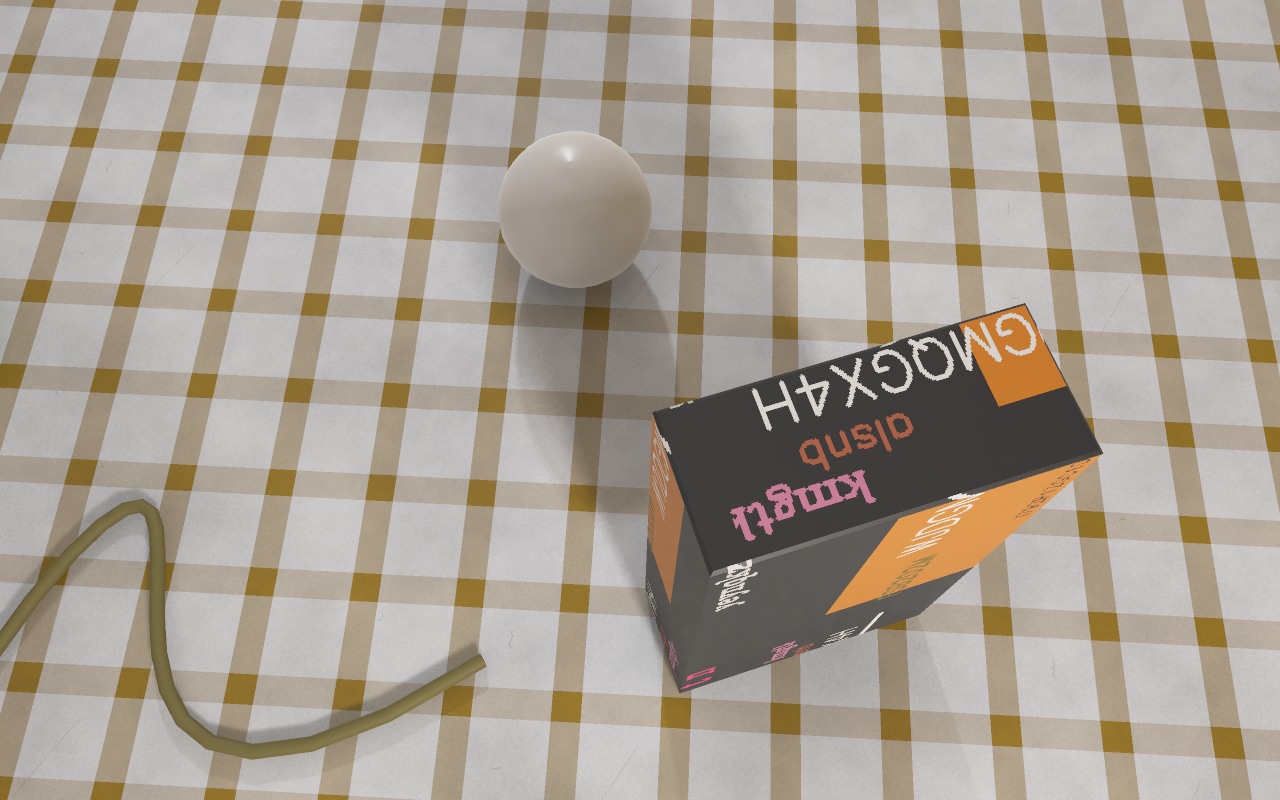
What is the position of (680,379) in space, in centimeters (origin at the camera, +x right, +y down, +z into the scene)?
(1.5, -0.8, 40.2)

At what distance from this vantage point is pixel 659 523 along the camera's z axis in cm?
27.2

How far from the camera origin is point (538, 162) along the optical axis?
0.375 metres

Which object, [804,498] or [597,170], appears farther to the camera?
[597,170]

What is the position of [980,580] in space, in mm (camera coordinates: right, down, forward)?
(118, 62, 373)

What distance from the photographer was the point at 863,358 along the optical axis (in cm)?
23.0

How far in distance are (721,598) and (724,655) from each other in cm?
8.3

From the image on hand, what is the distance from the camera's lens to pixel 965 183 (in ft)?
1.435

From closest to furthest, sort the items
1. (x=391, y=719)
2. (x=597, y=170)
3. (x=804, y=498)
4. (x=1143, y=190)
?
(x=804, y=498)
(x=391, y=719)
(x=597, y=170)
(x=1143, y=190)

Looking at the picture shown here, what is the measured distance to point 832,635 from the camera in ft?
1.133

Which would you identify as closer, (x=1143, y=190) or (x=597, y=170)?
(x=597, y=170)

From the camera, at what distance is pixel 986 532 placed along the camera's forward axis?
0.865 ft

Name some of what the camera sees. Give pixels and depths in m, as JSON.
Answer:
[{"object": "box", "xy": [850, 490], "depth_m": 0.218}]

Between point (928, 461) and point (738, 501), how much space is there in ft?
0.132

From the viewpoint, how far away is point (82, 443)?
39.1 cm

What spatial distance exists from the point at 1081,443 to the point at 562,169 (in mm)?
209

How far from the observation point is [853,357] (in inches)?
9.06

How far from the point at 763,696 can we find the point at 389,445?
6.25 inches
